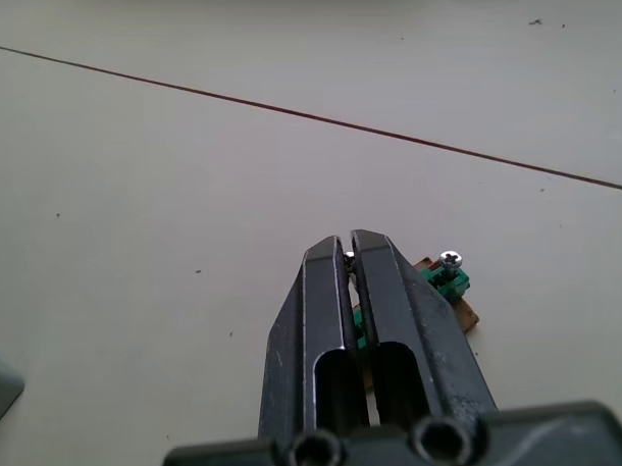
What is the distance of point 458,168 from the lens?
177 mm

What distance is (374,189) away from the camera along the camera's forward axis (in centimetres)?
17.5

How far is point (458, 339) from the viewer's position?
0.206ft

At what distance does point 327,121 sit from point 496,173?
8.4cm

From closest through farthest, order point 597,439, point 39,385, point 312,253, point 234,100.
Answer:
point 597,439
point 312,253
point 39,385
point 234,100

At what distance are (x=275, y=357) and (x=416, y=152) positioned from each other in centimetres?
14.3

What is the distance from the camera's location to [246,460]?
51 millimetres

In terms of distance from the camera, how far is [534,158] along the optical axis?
17.4cm

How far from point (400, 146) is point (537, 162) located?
0.059 metres

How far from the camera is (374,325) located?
0.065 meters

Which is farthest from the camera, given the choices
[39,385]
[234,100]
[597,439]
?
[234,100]

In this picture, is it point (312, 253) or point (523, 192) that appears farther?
point (523, 192)

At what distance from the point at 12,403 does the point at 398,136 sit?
0.191 m

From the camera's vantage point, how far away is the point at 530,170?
0.565ft

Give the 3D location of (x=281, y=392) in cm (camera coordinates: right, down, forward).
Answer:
(-0.4, 2.4, 6.0)

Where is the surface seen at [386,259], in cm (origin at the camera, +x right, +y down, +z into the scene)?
(1.5, 0.5, 7.9)

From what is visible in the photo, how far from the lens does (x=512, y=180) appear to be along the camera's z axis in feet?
0.557

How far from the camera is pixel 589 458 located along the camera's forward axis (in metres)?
0.043

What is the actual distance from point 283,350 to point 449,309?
29mm

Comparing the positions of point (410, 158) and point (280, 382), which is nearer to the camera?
point (280, 382)

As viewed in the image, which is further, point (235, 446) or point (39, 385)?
point (39, 385)

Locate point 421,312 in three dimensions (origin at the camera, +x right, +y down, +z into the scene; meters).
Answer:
(0.018, 0.013, 0.067)
